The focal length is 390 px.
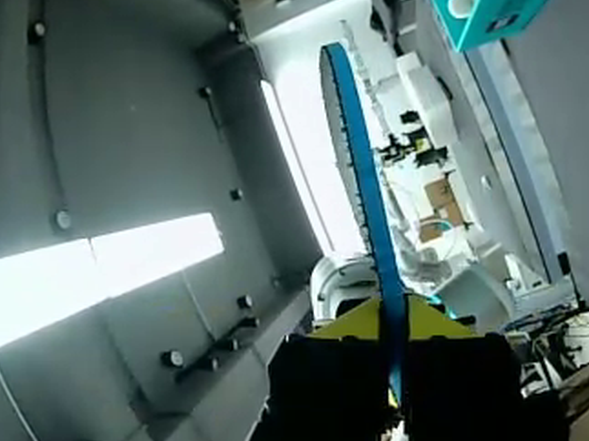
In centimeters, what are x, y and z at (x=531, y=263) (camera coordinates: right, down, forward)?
(89.6, 19.7, 127.5)

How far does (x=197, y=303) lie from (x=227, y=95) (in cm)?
287.6

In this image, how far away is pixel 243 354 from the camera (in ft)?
10.848

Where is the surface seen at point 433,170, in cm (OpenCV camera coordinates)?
(162.7, -58.0, 427.8)

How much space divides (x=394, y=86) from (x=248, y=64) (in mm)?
2161

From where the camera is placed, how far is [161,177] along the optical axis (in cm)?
367.4

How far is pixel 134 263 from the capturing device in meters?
1.877

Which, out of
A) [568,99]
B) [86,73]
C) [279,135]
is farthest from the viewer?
[279,135]

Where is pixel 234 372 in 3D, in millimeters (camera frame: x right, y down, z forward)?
(-563, 1280, 3054)

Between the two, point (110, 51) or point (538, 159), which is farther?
point (110, 51)

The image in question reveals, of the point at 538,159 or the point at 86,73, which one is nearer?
the point at 538,159

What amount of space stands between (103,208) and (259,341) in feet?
6.136

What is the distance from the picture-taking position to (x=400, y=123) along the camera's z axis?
390.8cm

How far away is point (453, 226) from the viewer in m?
4.285

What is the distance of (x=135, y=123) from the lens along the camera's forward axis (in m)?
3.453

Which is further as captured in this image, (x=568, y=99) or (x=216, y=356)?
(x=216, y=356)

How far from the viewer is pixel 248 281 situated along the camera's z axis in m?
4.628

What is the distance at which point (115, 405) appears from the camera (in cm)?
192.9

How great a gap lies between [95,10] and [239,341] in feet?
11.384

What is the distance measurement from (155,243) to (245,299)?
2374mm

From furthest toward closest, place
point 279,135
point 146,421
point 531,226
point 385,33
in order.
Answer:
1. point 279,135
2. point 385,33
3. point 146,421
4. point 531,226

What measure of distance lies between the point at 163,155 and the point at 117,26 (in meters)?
1.448

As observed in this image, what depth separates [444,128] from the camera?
192.7 centimetres
